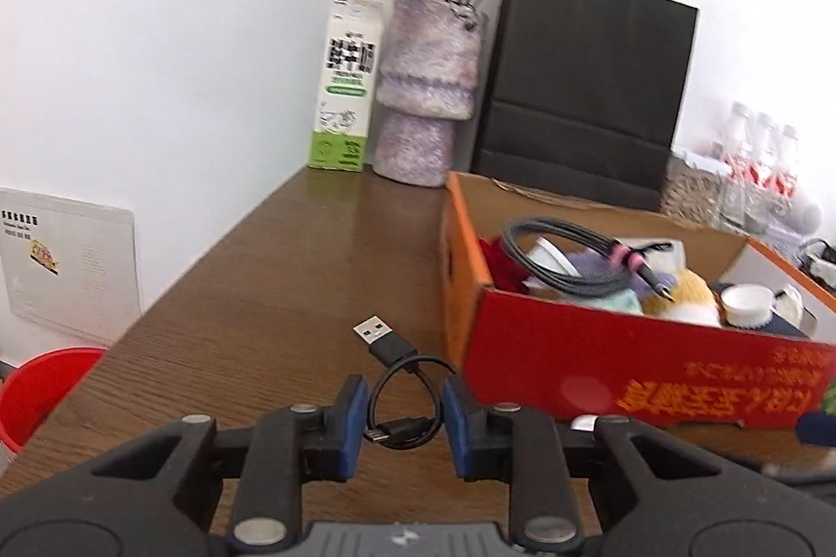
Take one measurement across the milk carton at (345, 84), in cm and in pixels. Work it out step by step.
Real span ≈ 7.1 cm
Opposite edges: (319, 81), (373, 89)
Apparent span = √((373 - 319)² + (89 - 81)²) = 55 px
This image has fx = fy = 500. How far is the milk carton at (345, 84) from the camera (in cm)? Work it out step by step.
Depth = focal length · real span / apparent span = 500 · 7.1 / 55 = 64.5 cm
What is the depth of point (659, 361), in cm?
22.4
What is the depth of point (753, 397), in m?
0.237
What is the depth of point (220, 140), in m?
0.754
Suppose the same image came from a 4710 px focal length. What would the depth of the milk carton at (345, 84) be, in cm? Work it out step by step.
Depth = focal length · real span / apparent span = 4710 · 7.1 / 55 = 608.0 cm
